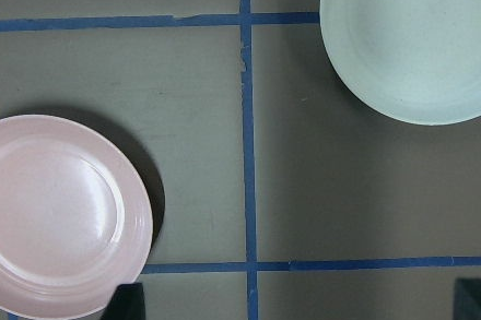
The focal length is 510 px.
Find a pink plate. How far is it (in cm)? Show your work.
Location: (43, 211)
Opposite edges: (43, 116), (43, 319)
Size in pixels = 319 - 116 = 203 px
Physical size ≈ 19.9 cm
Depth = focal length · physical size / size in pixels = 510 · 19.9 / 203 = 50.0 cm
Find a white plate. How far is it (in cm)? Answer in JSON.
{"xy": [440, 9], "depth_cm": 44.6}
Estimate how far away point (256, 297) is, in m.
0.508
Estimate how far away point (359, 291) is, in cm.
50.6
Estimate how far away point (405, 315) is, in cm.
51.1
